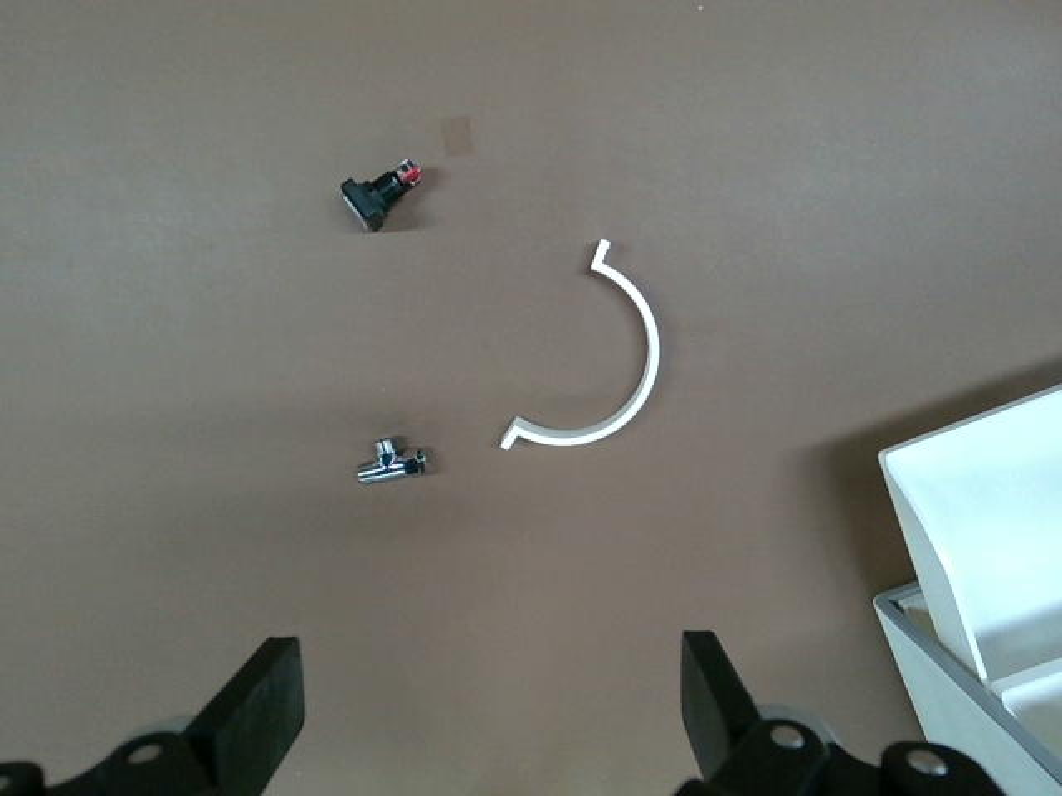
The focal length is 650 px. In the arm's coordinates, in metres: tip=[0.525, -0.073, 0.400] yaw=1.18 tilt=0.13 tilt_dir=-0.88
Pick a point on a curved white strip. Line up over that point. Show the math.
Curved white strip: at (533, 431)
Going straight down, the gripper lands at: (552, 384)
Offset right in the picture ≈ -0.016 m
Offset up in the picture ≈ -0.039 m
Picture right, in the arm's axes = (cos(yaw), sin(yaw)) = (cos(1.18), sin(1.18)) = (0.381, 0.925)
Picture up, in the arm's axes = (-sin(yaw), cos(yaw)) = (-0.925, 0.381)
Move = offset right × picture right + offset up × picture up = -0.016 × (0.381, 0.925) + (-0.039) × (-0.925, 0.381) = (0.030, -0.030) m
Target = tip + move = (0.525, -0.073) + (0.030, -0.030) = (0.555, -0.103) m
Distance to move = √(0.030² + (-0.030)²) = 0.042 m
Lined up before the move (within 0.02 m)? 0.042 ≥ 0.02, so no
